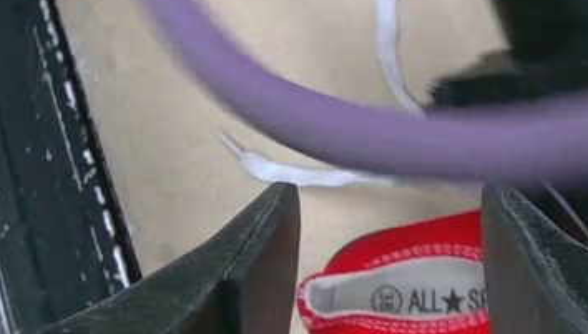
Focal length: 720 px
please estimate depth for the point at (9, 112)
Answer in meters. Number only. 0.390
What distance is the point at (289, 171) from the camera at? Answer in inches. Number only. 13.8
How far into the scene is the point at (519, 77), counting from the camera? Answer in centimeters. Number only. 18.7
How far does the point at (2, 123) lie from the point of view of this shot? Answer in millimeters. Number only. 389
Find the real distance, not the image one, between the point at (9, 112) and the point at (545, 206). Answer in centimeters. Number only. 28.0
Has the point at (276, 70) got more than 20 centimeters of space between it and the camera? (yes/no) yes
